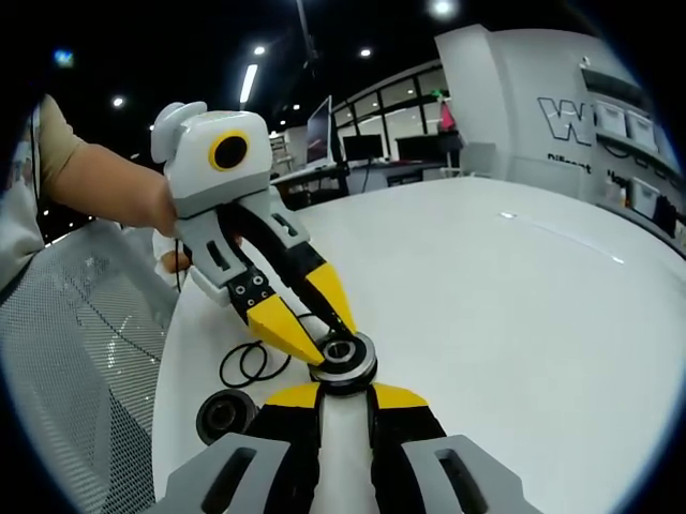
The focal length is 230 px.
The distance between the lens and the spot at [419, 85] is 2326 mm.
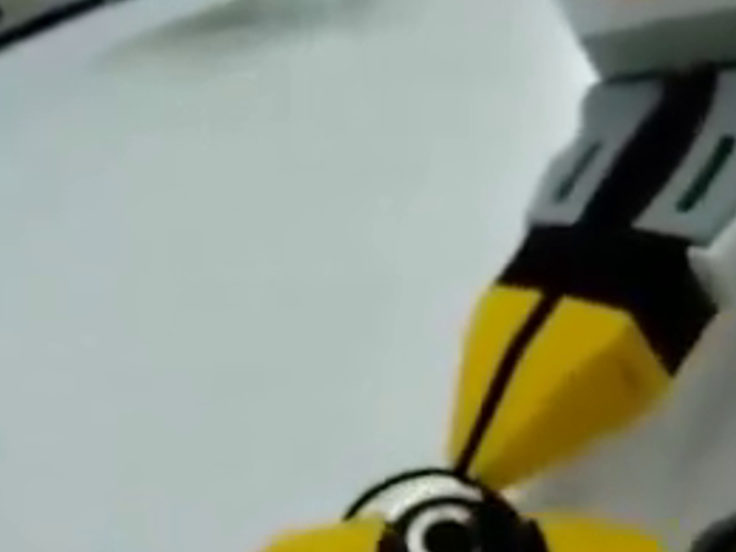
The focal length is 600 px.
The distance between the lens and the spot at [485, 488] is 126 mm.
